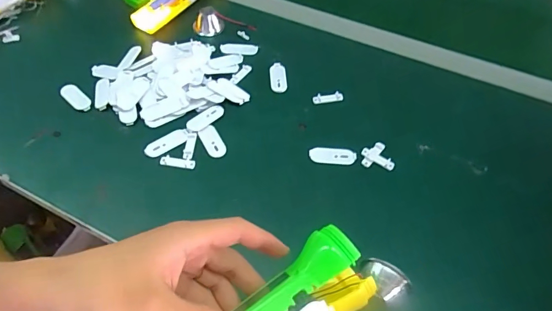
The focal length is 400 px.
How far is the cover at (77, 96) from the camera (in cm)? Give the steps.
Edge pixels: (63, 86), (88, 110)
True size ≈ 4.2 cm
Size in pixels = √((88 - 63)² + (110 - 86)²) = 35 px
Depth = focal length × true size / size in pixels = 400 × 4.2 / 35 = 48.0 cm
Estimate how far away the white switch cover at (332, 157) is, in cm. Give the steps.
Edge pixels: (308, 154), (356, 157)
True size ≈ 5.3 cm
Size in pixels = √((356 - 308)² + (157 - 154)²) = 48 px
Depth = focal length × true size / size in pixels = 400 × 5.3 / 48 = 44.2 cm
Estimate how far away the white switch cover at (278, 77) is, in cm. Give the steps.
Edge pixels: (276, 62), (279, 93)
True size ≈ 3.9 cm
Size in pixels = √((279 - 276)² + (93 - 62)²) = 31 px
Depth = focal length × true size / size in pixels = 400 × 3.9 / 31 = 50.3 cm
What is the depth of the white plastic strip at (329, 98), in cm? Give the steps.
Edge pixels: (312, 99), (343, 95)
True size ≈ 3.9 cm
Size in pixels = √((343 - 312)² + (99 - 95)²) = 31 px
Depth = focal length × true size / size in pixels = 400 × 3.9 / 31 = 50.3 cm
